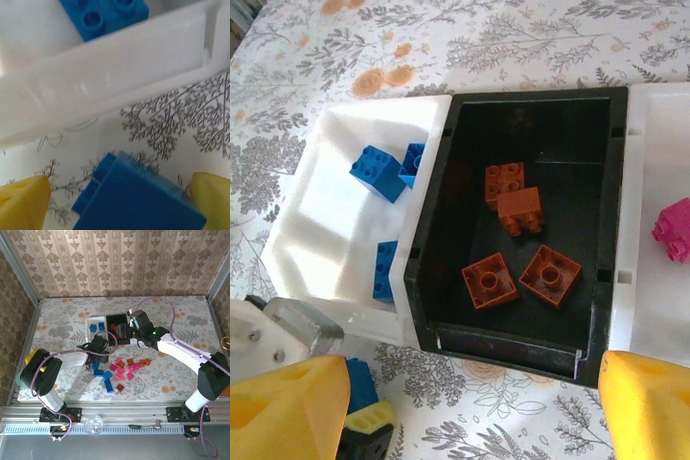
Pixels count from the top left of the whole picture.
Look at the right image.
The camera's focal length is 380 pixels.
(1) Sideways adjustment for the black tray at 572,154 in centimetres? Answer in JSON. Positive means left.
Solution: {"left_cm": -8.2}
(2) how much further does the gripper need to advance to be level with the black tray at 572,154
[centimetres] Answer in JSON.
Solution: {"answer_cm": 22.3}
